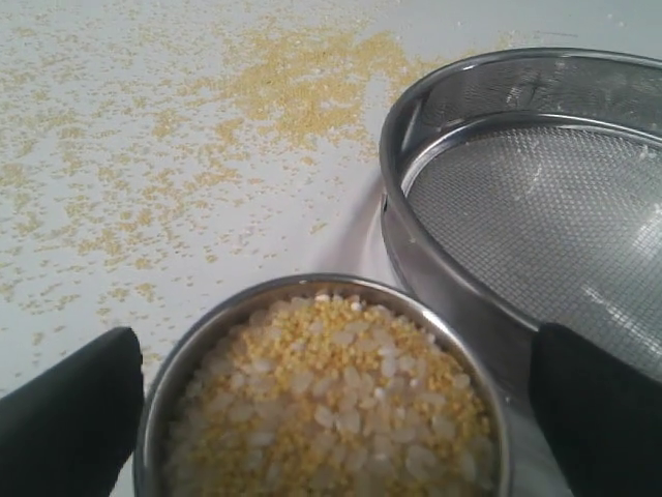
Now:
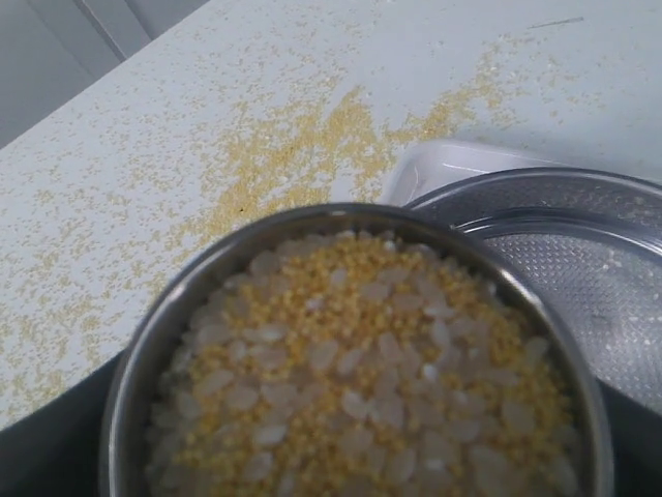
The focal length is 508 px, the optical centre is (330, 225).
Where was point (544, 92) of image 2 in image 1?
hidden
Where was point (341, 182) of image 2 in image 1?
[376, 84]
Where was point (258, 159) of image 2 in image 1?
[287, 54]
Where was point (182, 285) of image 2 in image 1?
moved
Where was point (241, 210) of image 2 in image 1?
[269, 82]
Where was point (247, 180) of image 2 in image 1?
[276, 64]
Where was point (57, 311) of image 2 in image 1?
[24, 118]
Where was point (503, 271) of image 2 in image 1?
moved
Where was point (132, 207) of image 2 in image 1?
[138, 59]
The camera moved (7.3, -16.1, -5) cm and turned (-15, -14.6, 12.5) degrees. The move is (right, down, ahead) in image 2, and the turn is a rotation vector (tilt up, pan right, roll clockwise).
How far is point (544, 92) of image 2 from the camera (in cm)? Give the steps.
Same point in image 1: hidden, so can't triangulate
Estimated depth ~ 33.6 cm
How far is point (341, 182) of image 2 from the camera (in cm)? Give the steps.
Same point in image 1: (376, 84)
Lens distortion: small
Corrected for the turn = (376, 84) rotated by (15, 14.6, -12.5) degrees = (472, -111)
Shift in y = -111 - 182 = -293 px
Pixels from centre = -111 - 225 = -336 px
Depth = (focal length * move down - pixels from centre * move ahead) / shift = (508 * (-16.1) - (-336) * (-5)) / (-293) = (-8178.8 - 1680) / (-293) = -9858.8 / (-293) = 33.6 cm
